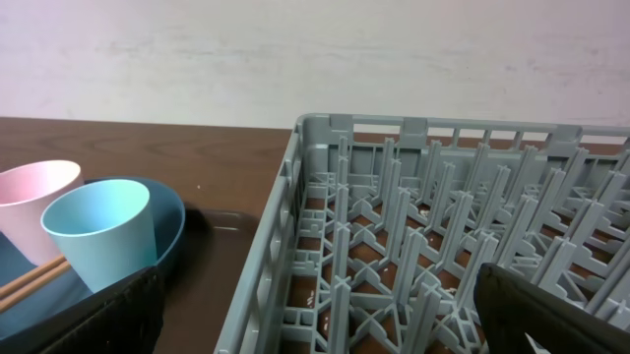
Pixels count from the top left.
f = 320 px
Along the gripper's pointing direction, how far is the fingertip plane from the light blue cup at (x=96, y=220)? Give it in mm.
roughly 168 mm
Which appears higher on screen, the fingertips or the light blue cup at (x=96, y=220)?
the light blue cup at (x=96, y=220)
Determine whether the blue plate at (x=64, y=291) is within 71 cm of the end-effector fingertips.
yes
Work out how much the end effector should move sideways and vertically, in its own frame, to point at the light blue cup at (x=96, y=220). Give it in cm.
left by 19.4 cm / down by 8.4 cm
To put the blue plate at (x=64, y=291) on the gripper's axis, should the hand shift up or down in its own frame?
down
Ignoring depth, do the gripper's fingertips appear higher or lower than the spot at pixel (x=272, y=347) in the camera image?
higher
